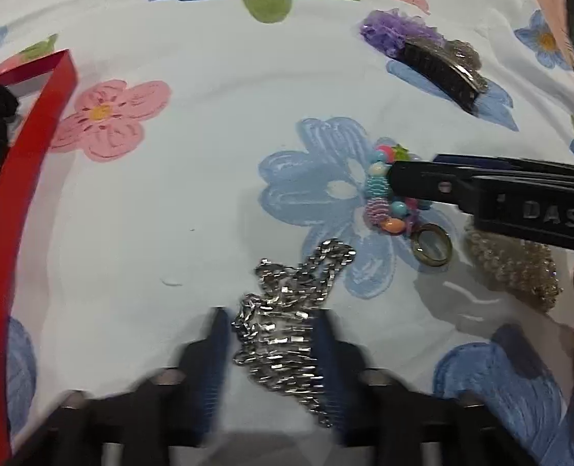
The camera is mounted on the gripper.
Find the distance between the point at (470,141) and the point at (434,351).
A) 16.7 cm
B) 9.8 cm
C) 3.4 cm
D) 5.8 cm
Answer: A) 16.7 cm
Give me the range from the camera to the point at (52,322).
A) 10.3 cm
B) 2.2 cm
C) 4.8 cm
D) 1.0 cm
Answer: A) 10.3 cm
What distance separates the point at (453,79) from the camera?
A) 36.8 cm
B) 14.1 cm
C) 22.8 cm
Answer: C) 22.8 cm
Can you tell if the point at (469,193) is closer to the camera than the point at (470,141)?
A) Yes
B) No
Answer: A) Yes
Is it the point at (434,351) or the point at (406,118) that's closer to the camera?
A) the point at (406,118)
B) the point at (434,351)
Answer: B) the point at (434,351)
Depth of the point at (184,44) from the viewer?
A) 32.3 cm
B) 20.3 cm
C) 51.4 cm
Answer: B) 20.3 cm
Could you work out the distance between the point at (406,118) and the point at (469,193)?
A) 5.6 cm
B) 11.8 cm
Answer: B) 11.8 cm
